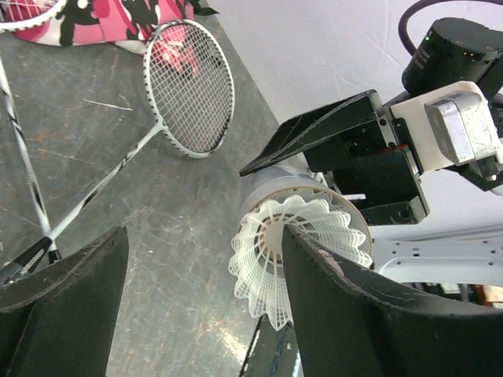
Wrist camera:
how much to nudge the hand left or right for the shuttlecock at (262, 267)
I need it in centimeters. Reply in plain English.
Seen from the wrist camera, the shuttlecock at (262, 267) is offset from the fingertips by 3.2 cm right.
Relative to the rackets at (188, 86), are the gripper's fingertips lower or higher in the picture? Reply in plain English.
The gripper's fingertips are lower in the picture.
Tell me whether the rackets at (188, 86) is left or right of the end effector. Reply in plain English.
To center on the rackets at (188, 86), the arm must translate left.
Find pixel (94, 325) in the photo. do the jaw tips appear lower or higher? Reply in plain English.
In the photo, the jaw tips appear higher than pixel (94, 325).
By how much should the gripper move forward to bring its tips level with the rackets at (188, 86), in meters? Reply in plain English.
In the gripper's forward direction, the gap from the tips to the rackets at (188, 86) measures 0.375 m.
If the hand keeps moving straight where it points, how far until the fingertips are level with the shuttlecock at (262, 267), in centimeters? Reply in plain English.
Ignoring sideways offset, the shuttlecock at (262, 267) is ahead of the fingertips along the approach axis by 0.5 cm.
